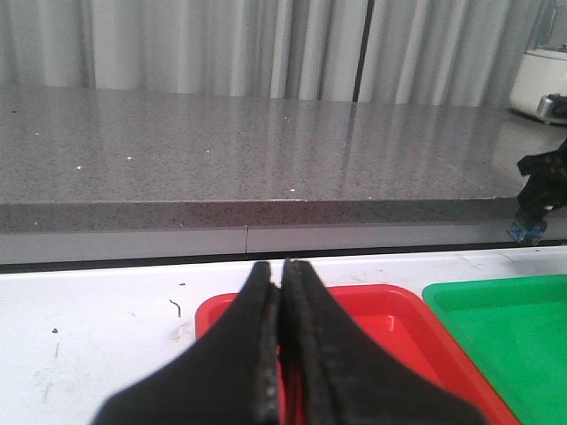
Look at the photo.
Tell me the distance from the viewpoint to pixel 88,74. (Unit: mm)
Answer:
1123 millimetres.
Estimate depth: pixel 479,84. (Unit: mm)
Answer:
1343 millimetres or so.
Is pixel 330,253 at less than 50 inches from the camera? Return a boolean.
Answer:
true
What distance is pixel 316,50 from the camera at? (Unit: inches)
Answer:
47.2 inches from the camera.
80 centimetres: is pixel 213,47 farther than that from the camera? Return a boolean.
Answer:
true
